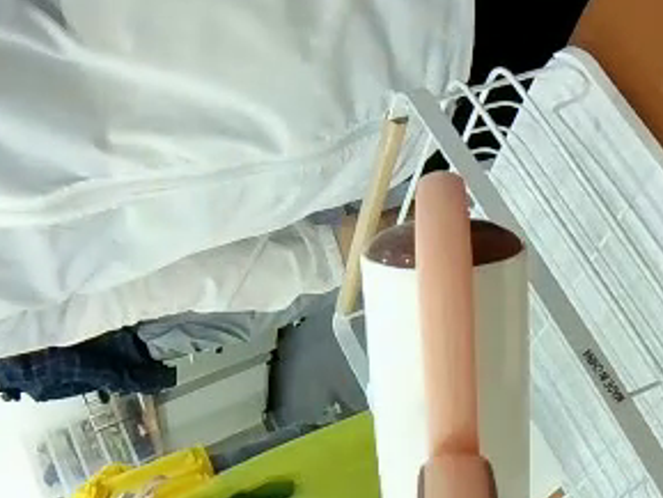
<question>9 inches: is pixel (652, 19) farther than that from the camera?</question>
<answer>Yes.</answer>
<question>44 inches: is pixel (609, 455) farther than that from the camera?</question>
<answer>No.</answer>
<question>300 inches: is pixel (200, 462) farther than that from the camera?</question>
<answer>No.</answer>
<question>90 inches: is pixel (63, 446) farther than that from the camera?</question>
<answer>Yes.</answer>
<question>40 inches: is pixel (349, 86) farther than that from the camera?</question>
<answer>No.</answer>
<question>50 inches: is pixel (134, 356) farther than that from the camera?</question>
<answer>Yes.</answer>
